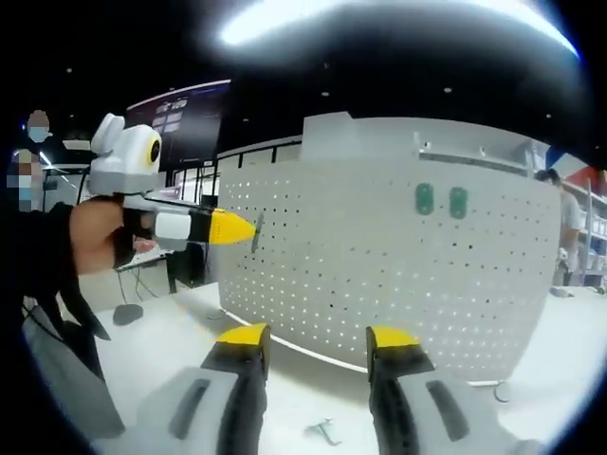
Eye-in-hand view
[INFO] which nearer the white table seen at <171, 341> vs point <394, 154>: the white table seen at <171, 341>
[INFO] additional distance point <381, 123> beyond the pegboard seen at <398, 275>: 89 inches
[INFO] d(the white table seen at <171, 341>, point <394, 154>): 115 inches
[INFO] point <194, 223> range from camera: 6 inches
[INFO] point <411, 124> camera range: 91 inches
